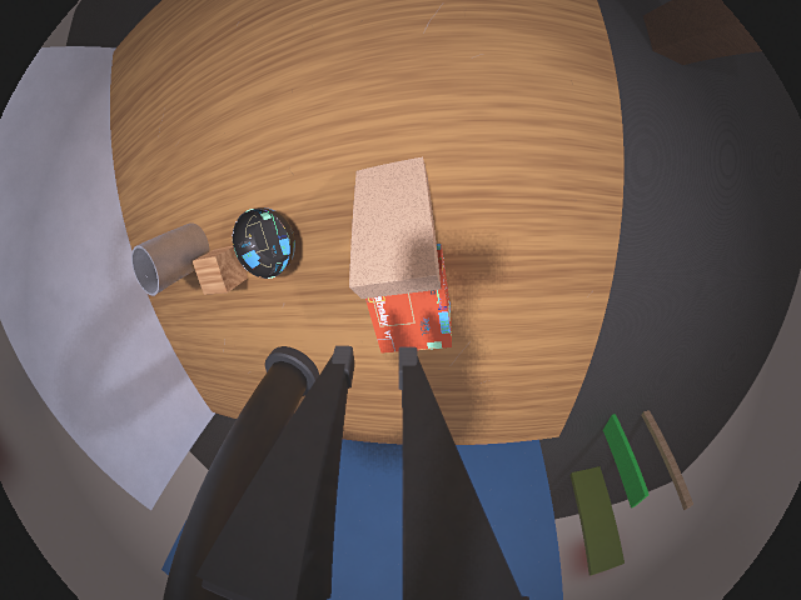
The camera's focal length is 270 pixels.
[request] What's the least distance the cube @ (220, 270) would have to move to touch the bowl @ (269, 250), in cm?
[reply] 2 centimetres
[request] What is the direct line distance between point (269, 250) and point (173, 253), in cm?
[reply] 13 centimetres
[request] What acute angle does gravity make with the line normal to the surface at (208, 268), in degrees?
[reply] 0°
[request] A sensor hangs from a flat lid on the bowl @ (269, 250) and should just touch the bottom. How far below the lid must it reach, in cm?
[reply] 3 centimetres
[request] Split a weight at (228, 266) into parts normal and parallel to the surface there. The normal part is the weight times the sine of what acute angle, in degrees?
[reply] 0°
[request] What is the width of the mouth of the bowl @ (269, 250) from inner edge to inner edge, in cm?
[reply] 8 centimetres
